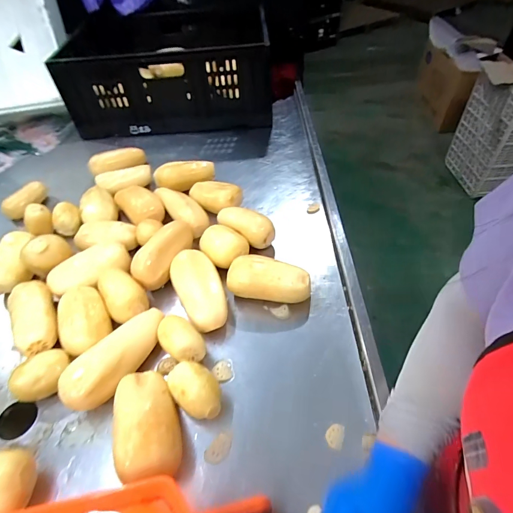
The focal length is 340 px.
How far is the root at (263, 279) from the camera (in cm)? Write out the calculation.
Opposite edges: (227, 273), (311, 285)
True size ~ 15.3 cm
Size in the image = sqrt((311 - 227)**2 + (285 - 273)**2) = 85 px
Depth = focal length * true size / size in the image = 340 * 15.3 / 85 = 61.2 cm
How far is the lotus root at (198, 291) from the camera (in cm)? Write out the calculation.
Opposite edges: (181, 251), (219, 328)
True size ~ 15.6 cm
Size in the image = sqrt((219 - 181)**2 + (328 - 251)**2) = 86 px
Depth = focal length * true size / size in the image = 340 * 15.6 / 86 = 61.7 cm
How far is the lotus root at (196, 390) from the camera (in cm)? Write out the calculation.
Opposite edges: (194, 362), (194, 418)
True size ~ 8.2 cm
Size in the image = 418 - 362 = 56 px
Depth = focal length * true size / size in the image = 340 * 8.2 / 56 = 49.8 cm
